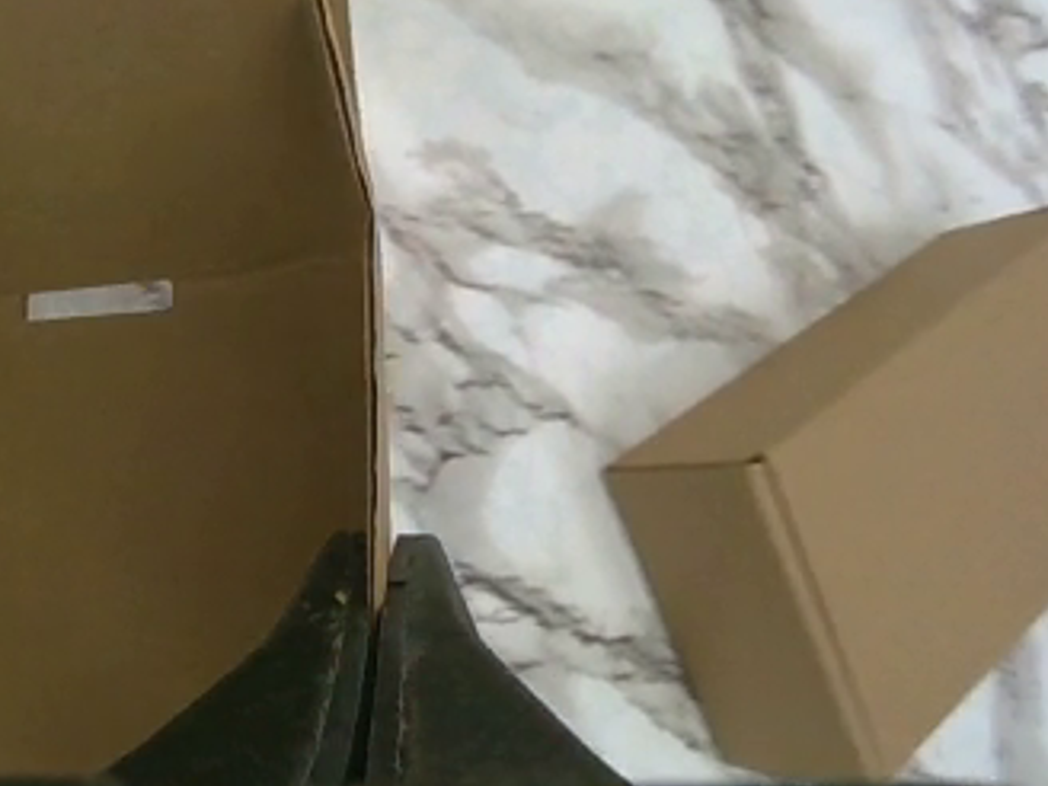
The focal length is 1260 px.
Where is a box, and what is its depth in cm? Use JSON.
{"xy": [857, 522], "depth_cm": 30.5}
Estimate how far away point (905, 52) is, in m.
0.42
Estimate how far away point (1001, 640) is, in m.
0.34
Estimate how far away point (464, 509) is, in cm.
30.5
